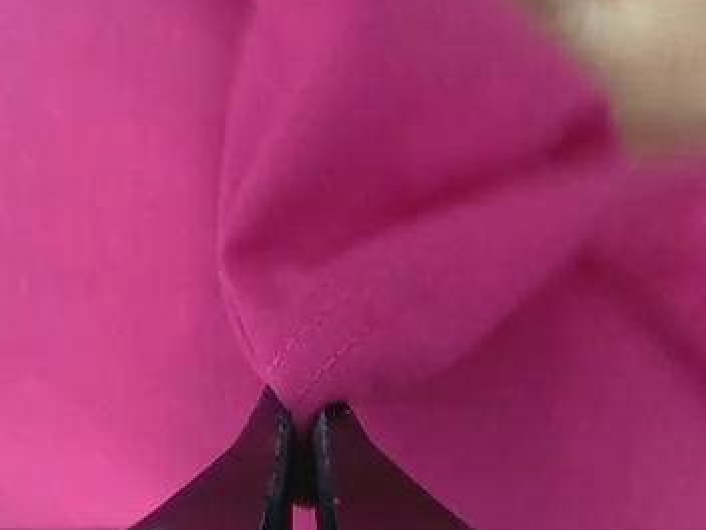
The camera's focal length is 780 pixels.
distance from camera to pixel (388, 420) (millimeters)? No need to be exact.
Maybe 196 millimetres.
How far is pixel (568, 368) from where the picture was taken (millimeters)? No need to be exact.
About 196 millimetres from the camera.
What's the as-the-crow-flies distance from pixel (568, 368) to pixel (614, 21) (millimeters)? No need to be exact.
It's about 83 millimetres.
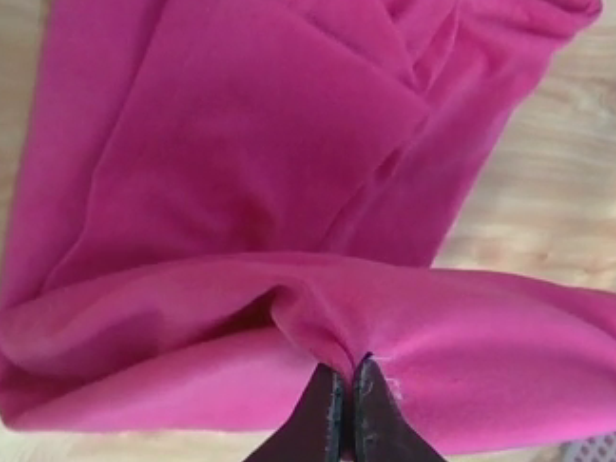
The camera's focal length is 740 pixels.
distance from camera to pixel (84, 219) (millimeters)? No need to be exact.
Maybe 263 millimetres.
How far is pixel (596, 215) from where the picture was taken (millimeters)? No need to be exact.
About 446 millimetres from the camera.
What's the as-the-crow-flies distance from pixel (274, 48) to pixel (73, 141) (millimeters)? No need to be exact.
It's about 77 millimetres.
